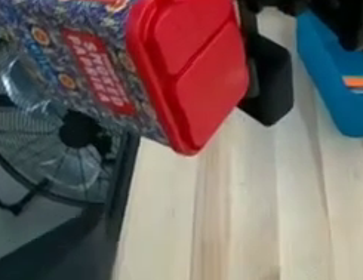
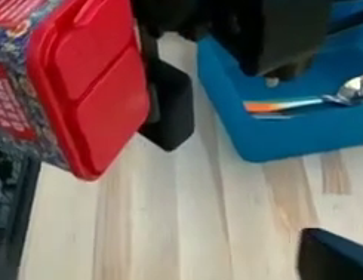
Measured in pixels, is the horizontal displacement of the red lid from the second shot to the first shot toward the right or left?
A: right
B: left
A
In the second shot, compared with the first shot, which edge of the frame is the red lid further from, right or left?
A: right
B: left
A
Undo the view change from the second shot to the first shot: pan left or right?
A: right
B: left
A
